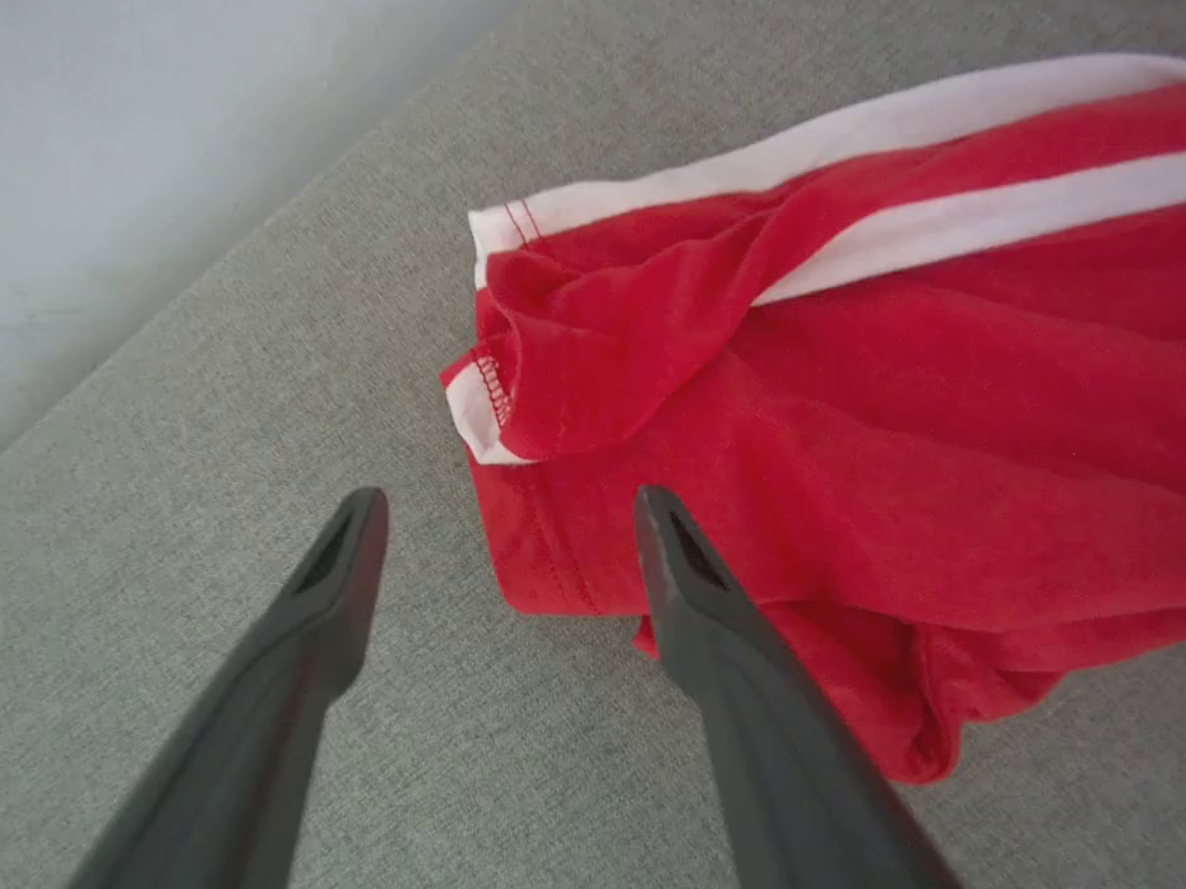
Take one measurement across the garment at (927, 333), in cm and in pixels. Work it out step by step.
Physical size ≈ 15.8 cm
Opposite edges: (863, 103), (1032, 706)
Apparent size = sqrt((1032 - 863)^2 + (706 - 103)^2) = 626 px
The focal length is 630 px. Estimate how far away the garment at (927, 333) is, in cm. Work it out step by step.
Distance = focal length * physical size / apparent size = 630 * 15.8 / 626 = 15.9 cm
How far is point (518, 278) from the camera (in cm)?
17.0
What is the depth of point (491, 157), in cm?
20.7
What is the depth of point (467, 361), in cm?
16.9
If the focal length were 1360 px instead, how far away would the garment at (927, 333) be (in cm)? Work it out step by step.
Distance = focal length * physical size / apparent size = 1360 * 15.8 / 626 = 34.3 cm
